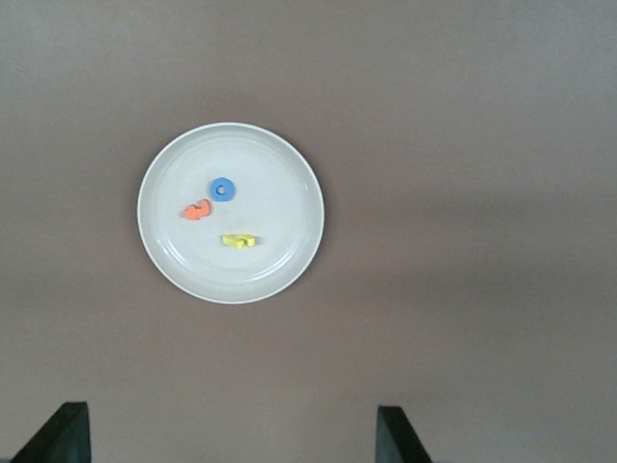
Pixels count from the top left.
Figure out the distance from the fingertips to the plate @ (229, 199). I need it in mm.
My estimate: 386 mm.

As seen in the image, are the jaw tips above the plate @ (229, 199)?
No.

